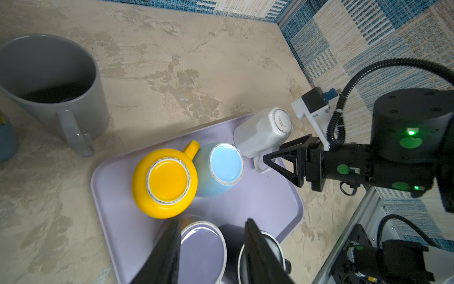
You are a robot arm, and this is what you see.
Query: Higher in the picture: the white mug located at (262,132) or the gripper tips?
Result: In the picture, the white mug located at (262,132) appears higher than the gripper tips.
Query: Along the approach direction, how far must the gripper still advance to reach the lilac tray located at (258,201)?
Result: Looks like 193 mm.
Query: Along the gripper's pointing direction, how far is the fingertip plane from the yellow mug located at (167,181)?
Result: About 86 mm, forward only.
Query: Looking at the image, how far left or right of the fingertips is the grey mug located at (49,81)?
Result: 222 mm to the left, roughly.
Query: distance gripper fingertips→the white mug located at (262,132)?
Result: approx 225 mm
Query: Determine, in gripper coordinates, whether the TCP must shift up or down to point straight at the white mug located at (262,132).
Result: For pointing at the white mug located at (262,132), the required vertical shift in the gripper's own frame is down.
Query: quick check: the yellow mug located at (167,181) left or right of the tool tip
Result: Left, I think.
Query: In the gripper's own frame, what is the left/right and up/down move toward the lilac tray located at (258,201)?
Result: Shift 92 mm to the right and 189 mm down.
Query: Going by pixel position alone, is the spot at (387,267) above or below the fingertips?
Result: The spot at (387,267) appears below the fingertips in the photo.
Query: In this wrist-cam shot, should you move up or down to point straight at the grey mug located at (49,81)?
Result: I'd say up.
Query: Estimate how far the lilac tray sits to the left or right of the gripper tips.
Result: Just about 92 mm to the right.
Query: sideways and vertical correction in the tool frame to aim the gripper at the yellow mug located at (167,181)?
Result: The alignment correction needed for the yellow mug located at (167,181) in the end effector's frame is 58 mm to the left and 41 mm down.
